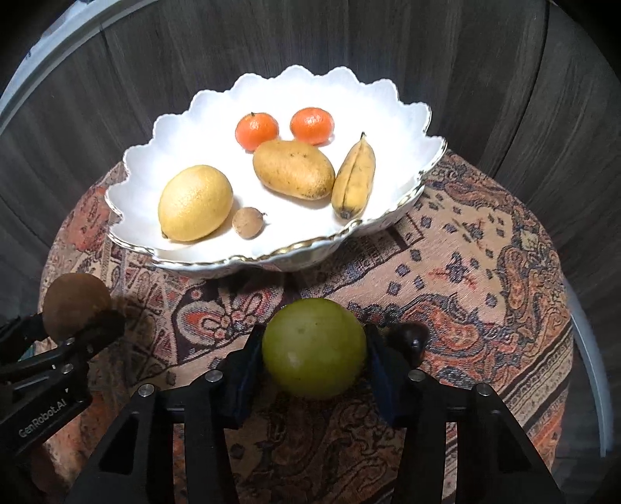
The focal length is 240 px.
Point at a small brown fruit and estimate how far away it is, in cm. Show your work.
Location: (248, 222)
Endpoints: (231, 223), (264, 223)
Apparent size = 264 - 231 = 33 px
Real size ~ 2.4 cm
Depth = focal length * real size / apparent size = 240 * 2.4 / 33 = 17.5 cm
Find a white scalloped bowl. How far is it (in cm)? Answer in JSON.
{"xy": [272, 254], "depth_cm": 9.6}
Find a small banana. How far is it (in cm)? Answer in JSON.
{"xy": [354, 176], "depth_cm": 15.5}
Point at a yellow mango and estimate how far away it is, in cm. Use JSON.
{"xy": [293, 168], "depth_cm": 16.5}
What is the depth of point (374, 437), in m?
0.111
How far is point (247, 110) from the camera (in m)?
0.243
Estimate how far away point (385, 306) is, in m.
0.151
